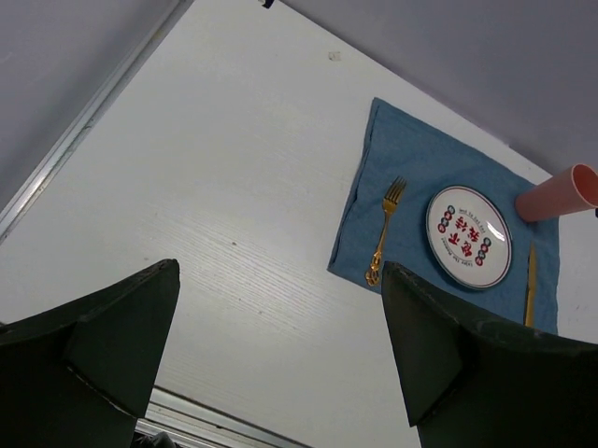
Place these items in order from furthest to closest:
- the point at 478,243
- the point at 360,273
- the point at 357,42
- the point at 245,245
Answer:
1. the point at 357,42
2. the point at 478,243
3. the point at 360,273
4. the point at 245,245

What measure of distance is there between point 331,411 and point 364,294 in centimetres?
17.7

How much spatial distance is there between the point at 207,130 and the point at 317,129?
0.628ft

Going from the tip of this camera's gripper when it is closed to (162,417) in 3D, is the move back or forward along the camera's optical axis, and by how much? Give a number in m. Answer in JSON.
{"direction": "forward", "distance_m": 0.290}

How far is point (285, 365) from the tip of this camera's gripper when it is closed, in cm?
39.6

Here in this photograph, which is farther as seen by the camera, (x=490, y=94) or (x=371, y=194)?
(x=490, y=94)

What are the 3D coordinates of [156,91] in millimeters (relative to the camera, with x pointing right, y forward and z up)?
(-210, 566, 212)

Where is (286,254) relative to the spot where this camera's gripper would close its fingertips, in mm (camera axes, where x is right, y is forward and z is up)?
(-3, 405, -24)

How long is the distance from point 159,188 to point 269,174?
0.554 feet

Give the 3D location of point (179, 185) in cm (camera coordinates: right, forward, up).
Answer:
(-16.3, 53.3, 6.1)

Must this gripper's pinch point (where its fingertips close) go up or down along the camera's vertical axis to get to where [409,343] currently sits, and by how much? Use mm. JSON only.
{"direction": "down", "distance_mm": 19}

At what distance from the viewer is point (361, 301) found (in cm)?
57.3

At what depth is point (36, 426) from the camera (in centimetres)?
7.1

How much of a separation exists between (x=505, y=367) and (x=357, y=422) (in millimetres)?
520

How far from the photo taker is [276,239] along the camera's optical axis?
1.826ft

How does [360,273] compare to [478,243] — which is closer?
[360,273]

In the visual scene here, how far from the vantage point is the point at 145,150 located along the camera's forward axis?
0.53m

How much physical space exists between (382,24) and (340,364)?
2.030 feet

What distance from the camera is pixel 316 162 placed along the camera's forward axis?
622 millimetres

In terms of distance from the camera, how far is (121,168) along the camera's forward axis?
0.51 meters

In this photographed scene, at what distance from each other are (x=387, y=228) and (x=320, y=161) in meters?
0.16

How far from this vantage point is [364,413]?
1.707ft

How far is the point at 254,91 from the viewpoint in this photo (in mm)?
628

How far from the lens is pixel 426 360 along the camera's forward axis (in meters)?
0.10

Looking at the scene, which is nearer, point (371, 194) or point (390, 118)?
point (371, 194)

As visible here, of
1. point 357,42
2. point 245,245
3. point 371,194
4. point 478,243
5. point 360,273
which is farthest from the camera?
point 357,42

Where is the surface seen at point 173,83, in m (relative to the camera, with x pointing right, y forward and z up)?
(-0.189, 0.580, 0.229)
